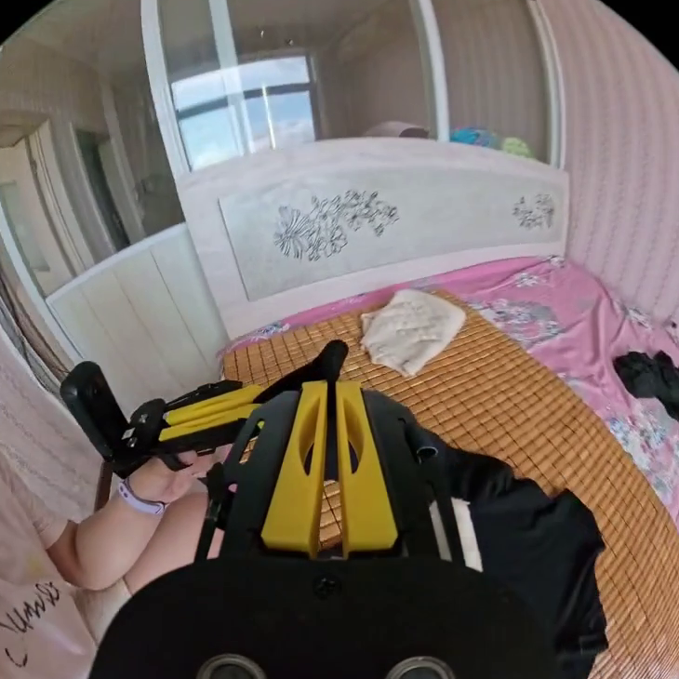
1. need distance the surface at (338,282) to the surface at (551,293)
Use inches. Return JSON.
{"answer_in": 39}
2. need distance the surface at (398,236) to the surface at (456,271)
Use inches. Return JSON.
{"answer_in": 13}
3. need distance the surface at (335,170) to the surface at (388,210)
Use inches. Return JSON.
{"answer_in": 9}
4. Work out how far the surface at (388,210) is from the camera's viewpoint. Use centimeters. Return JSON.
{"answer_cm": 91}
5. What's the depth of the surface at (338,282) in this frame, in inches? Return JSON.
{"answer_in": 39}
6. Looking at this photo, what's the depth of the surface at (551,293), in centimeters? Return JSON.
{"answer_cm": 98}
